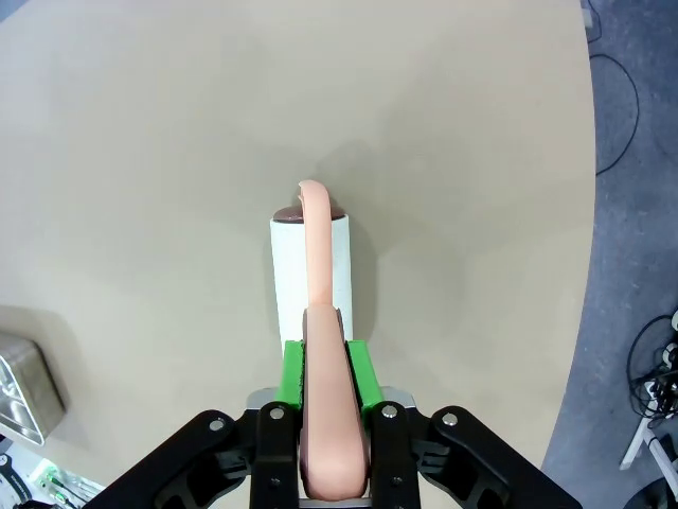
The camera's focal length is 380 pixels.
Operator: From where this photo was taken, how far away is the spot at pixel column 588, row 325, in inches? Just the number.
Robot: 43.9
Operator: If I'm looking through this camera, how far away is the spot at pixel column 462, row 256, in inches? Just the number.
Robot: 9.1
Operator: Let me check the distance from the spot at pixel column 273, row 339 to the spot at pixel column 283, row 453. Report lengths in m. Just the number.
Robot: 0.187
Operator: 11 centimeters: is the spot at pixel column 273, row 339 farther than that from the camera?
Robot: yes
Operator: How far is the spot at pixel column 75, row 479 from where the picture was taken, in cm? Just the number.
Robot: 67.6
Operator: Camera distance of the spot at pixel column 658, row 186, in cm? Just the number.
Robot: 94.0
